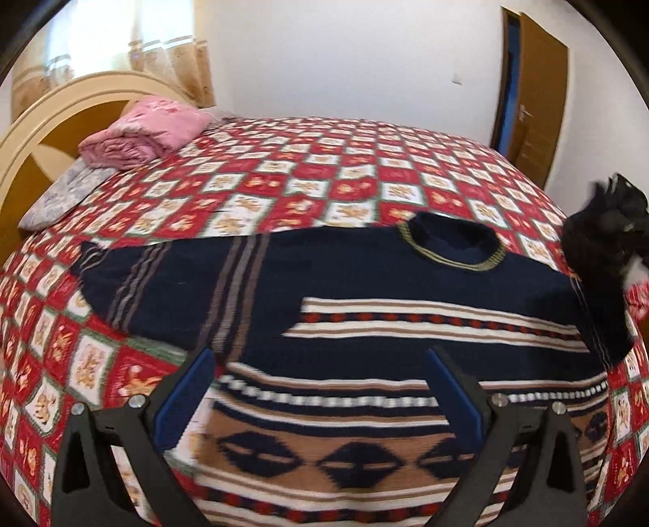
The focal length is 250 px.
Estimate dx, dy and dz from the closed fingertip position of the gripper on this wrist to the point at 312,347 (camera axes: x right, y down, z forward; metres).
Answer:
(-0.004, 0.028, 0.085)

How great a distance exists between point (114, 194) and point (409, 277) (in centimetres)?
80.9

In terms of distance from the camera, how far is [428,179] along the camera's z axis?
50.9 centimetres

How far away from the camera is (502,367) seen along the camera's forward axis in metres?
0.188

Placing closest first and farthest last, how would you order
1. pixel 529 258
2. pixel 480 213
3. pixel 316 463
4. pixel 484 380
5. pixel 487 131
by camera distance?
pixel 316 463
pixel 484 380
pixel 529 258
pixel 480 213
pixel 487 131

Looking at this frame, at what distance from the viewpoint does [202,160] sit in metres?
0.650

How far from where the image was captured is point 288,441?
155 millimetres

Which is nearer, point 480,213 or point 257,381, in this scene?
point 257,381

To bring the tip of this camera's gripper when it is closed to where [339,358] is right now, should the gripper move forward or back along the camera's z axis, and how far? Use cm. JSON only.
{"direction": "forward", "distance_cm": 7.7}

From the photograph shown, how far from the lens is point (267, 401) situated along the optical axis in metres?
0.177

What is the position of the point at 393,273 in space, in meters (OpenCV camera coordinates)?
(0.088, -0.004, 0.281)

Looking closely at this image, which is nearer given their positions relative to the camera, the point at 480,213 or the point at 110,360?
the point at 110,360

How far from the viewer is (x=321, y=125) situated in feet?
3.229

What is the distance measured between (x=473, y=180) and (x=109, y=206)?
0.988m

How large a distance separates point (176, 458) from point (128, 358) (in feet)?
0.398

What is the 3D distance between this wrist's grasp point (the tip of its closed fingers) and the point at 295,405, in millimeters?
82

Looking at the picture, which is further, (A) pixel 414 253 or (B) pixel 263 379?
(A) pixel 414 253

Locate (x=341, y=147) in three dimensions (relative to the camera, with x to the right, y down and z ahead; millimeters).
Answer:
(73, -396, 686)

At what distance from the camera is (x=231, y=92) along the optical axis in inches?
60.65

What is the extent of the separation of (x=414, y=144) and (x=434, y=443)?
0.922 m

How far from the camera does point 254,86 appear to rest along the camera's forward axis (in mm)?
1531

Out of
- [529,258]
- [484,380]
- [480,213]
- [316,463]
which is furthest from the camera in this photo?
[480,213]

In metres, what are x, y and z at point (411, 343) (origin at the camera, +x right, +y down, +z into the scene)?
(0.088, 0.062, 0.216)

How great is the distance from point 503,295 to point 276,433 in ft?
0.989

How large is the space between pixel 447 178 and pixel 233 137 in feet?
2.676

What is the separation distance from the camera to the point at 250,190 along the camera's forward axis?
0.467 metres

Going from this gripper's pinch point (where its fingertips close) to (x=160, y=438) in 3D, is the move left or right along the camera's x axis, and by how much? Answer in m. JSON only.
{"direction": "left", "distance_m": 0.049}
